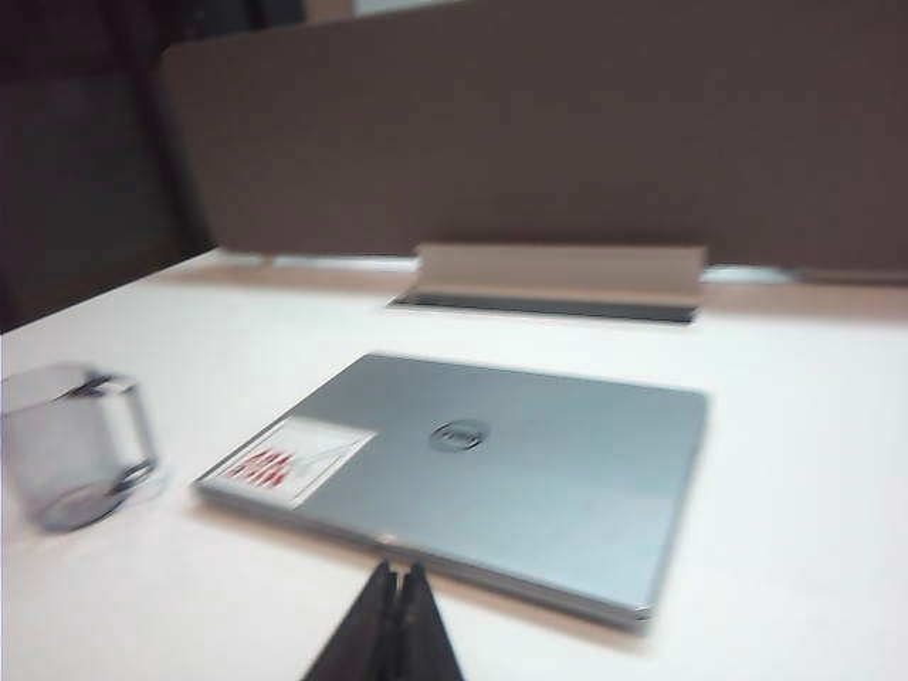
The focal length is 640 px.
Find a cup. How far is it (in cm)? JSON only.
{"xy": [71, 444], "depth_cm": 44.2}
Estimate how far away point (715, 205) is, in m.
0.71
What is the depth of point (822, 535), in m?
0.38
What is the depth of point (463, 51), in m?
0.75
